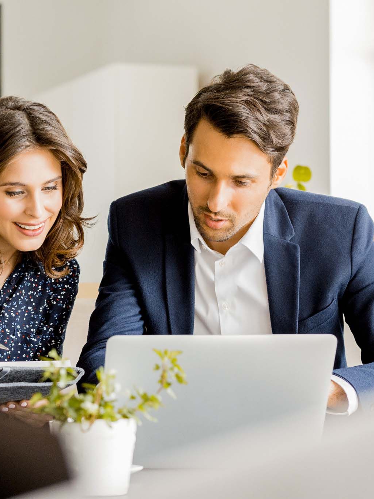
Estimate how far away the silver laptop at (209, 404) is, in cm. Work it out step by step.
Opposite edges: (104, 365), (334, 362)
Physical size ≈ 25.7 cm
Size in pixels = √((334 − 104)² + (365 − 362)²) = 230 px
Focal length ≈ 1630 px
Depth = focal length × physical size ÷ size in pixels = 1630 × 25.7 ÷ 230 = 182.1 cm
